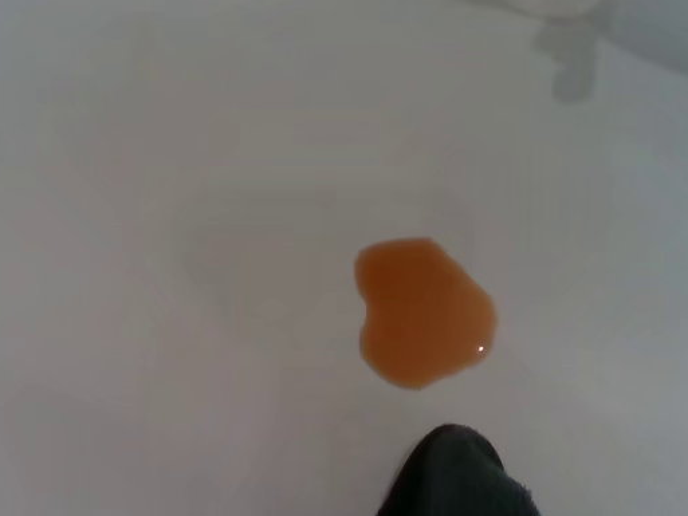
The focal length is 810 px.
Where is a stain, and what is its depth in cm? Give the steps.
Position in the image: (429, 329)
Edge pixels: (366, 316), (494, 307)
Span in the image = √((494 − 366)² + (316 − 307)²) = 128 px
Real span ≈ 4.2 cm
Depth = focal length × real span / span in the image = 810 × 4.2 / 128 = 26.6 cm
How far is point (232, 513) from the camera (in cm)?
22.2
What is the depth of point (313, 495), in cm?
22.7
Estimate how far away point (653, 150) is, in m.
0.309
